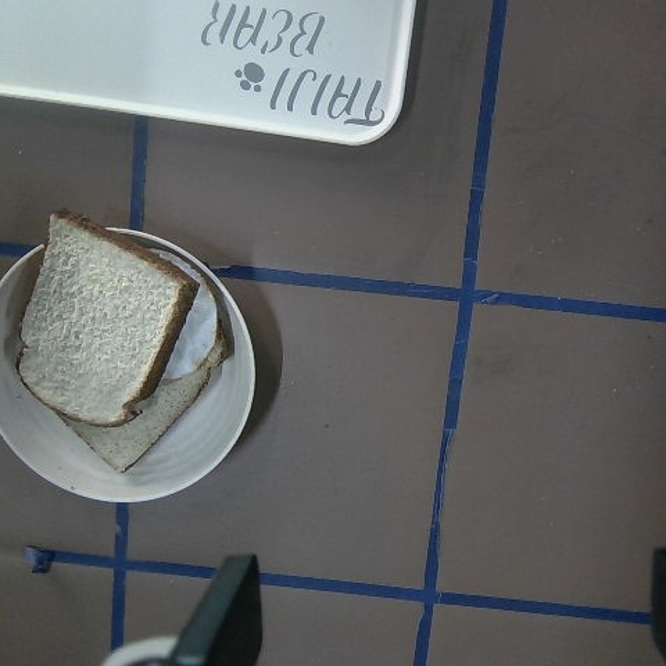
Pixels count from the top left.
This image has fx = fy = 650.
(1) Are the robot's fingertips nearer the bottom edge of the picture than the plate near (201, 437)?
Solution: Yes.
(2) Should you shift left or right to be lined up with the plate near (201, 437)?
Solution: Left.
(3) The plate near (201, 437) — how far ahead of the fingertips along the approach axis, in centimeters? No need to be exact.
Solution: Roughly 32 cm.
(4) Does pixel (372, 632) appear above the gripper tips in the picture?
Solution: No.
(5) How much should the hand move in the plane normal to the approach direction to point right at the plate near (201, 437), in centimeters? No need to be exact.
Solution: 17 cm to the left and 6 cm down.
